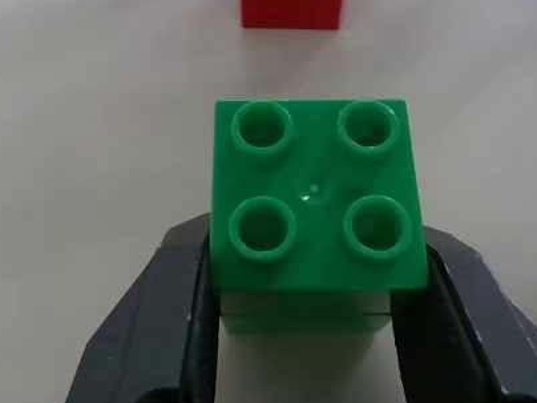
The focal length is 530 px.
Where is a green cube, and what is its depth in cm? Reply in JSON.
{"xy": [315, 206], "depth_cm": 8.0}
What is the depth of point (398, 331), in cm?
8.9
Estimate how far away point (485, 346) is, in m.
0.062
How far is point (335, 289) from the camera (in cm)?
7.4
